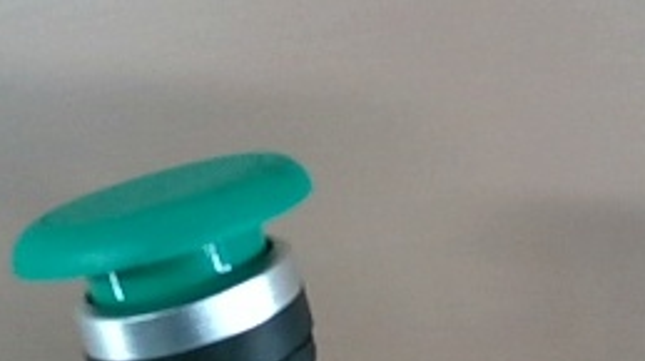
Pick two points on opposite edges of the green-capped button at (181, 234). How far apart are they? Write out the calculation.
Physical size ≈ 3.5 cm
Edge pixels: (18, 275), (296, 206)
Apparent size = sqrt((296 - 18)^2 + (275 - 206)^2) = 286 px
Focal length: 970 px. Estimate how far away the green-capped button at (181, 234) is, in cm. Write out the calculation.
Depth = focal length * physical size / apparent size = 970 * 3.5 / 286 = 11.9 cm
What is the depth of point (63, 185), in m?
0.236
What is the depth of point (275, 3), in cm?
22.2
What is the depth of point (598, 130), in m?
0.215
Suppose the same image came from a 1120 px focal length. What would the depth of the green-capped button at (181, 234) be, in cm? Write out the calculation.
Depth = focal length * physical size / apparent size = 1120 * 3.5 / 286 = 13.7 cm
